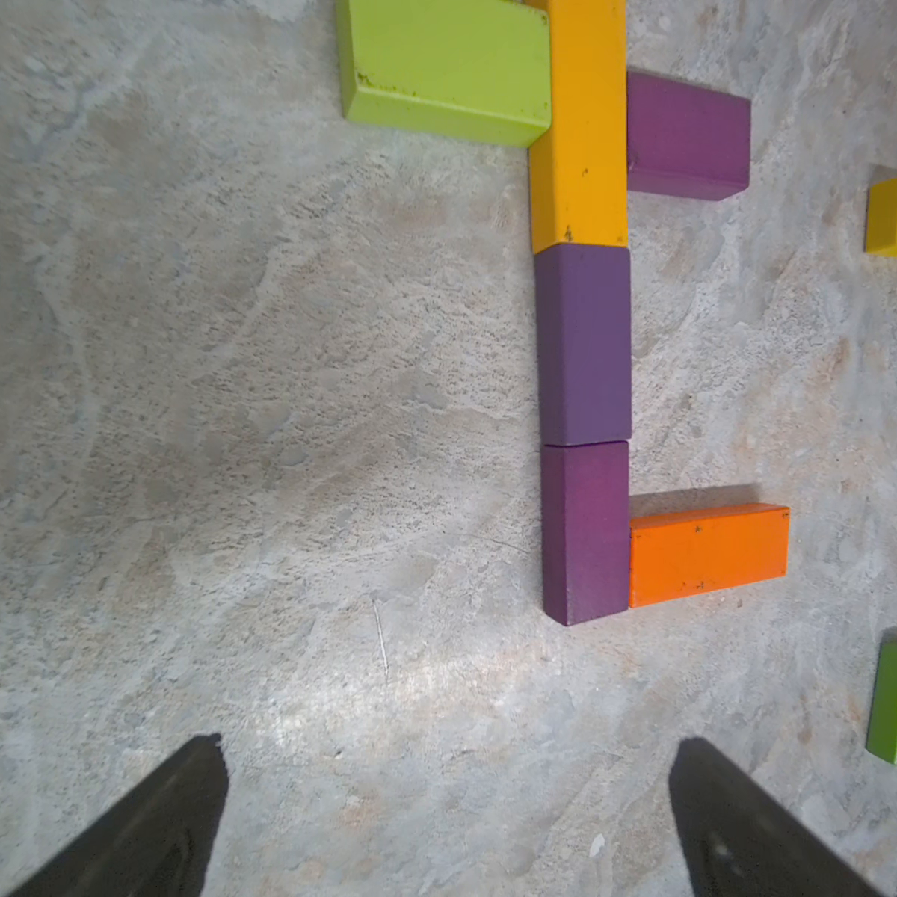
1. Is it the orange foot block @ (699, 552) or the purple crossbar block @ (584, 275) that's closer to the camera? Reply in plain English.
Comparing the orange foot block @ (699, 552) and the purple crossbar block @ (584, 275), the smaller distance from the camera belongs to the purple crossbar block.
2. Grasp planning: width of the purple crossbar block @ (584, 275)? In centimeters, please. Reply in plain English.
The purple crossbar block @ (584, 275) is approximately 3 centimeters in width.
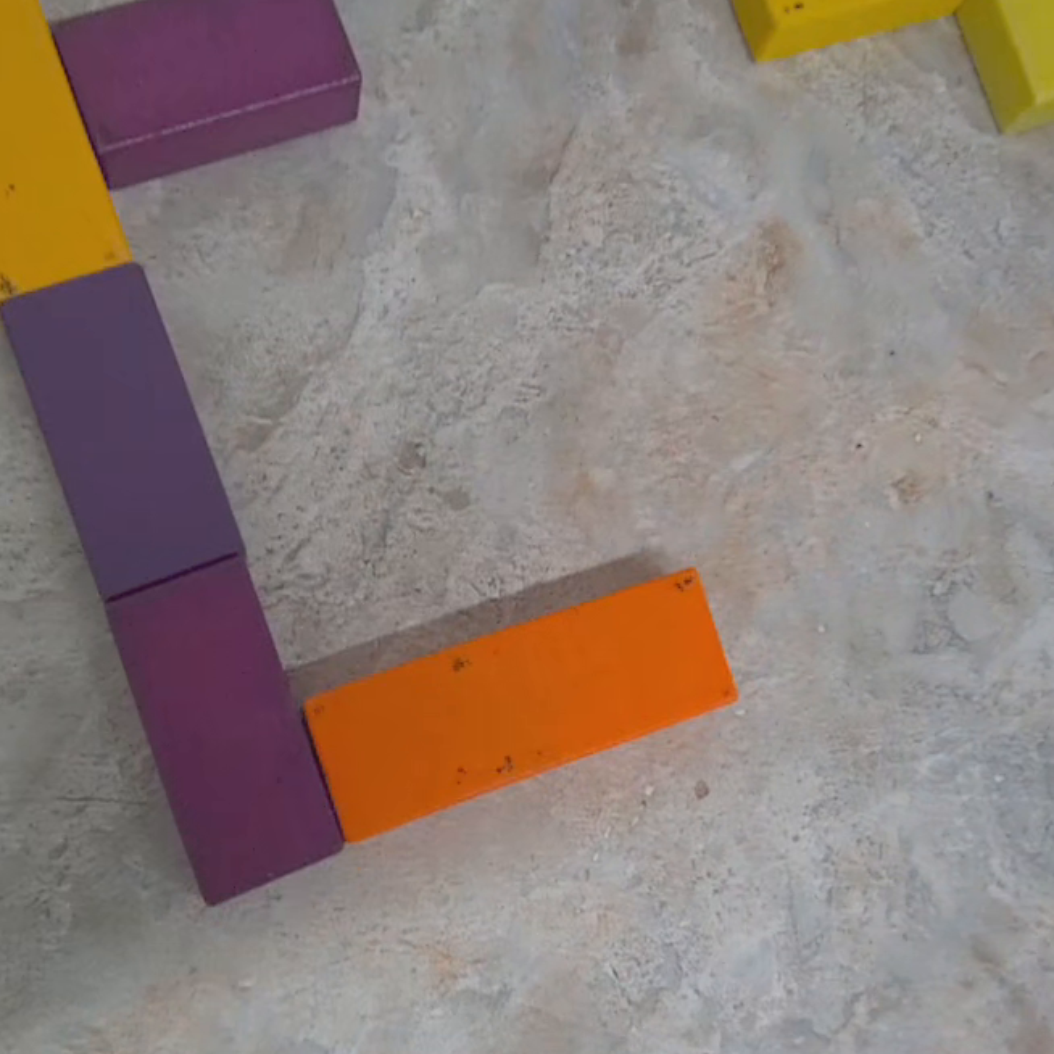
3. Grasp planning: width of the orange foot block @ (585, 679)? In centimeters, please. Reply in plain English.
The orange foot block @ (585, 679) is approximately 3 centimeters in width.
